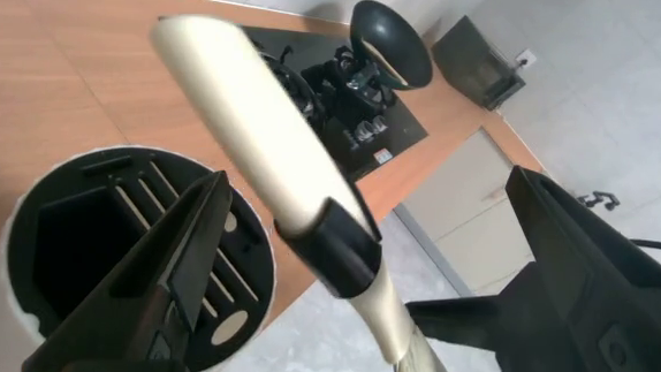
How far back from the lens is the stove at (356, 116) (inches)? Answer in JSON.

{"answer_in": 34.7}

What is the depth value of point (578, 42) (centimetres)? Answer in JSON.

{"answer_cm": 169.4}

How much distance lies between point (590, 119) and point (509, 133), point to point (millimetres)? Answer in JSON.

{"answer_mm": 363}

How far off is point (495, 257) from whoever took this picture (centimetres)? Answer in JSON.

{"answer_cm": 200.5}

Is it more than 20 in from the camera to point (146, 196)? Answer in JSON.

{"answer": false}

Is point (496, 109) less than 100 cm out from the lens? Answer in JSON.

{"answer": false}

